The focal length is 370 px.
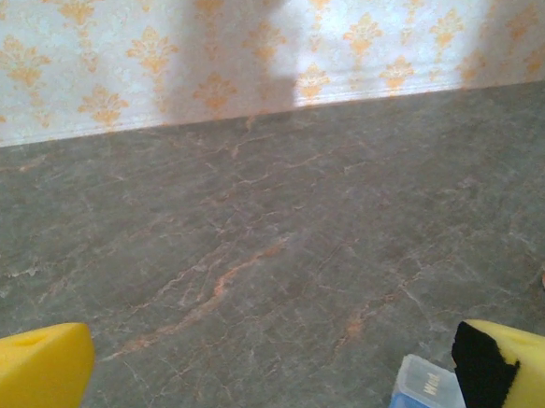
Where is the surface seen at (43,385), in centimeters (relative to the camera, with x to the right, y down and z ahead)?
(-4.8, 3.8, 7.6)

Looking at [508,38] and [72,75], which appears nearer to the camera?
[72,75]

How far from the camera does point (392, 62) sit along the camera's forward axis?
1.835ft

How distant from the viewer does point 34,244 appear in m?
0.335

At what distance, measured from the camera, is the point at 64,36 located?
39.8cm

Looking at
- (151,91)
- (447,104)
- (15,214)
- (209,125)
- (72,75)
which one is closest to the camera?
(15,214)

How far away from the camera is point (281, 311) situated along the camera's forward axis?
0.966 ft

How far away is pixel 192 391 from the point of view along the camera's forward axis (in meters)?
0.246

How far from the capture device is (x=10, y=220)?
355mm

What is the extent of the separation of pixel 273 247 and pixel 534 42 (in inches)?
23.81

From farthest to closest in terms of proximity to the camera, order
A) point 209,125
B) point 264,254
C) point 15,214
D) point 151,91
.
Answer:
point 209,125 > point 151,91 > point 15,214 > point 264,254

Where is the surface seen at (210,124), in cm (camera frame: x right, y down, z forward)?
(-8.5, -10.9, 50.6)

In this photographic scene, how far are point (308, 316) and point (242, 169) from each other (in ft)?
0.660

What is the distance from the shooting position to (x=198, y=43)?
0.451m

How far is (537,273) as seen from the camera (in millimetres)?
336

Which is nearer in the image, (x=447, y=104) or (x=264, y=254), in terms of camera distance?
(x=264, y=254)

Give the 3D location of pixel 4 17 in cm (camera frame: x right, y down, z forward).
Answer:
(-27.5, -19.2, 37.0)

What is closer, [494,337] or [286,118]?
[494,337]

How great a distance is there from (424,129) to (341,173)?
0.564 feet

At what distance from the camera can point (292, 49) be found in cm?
49.5

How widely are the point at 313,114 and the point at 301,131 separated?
0.054m

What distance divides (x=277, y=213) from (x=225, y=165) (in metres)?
0.100

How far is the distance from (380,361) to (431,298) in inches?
3.10
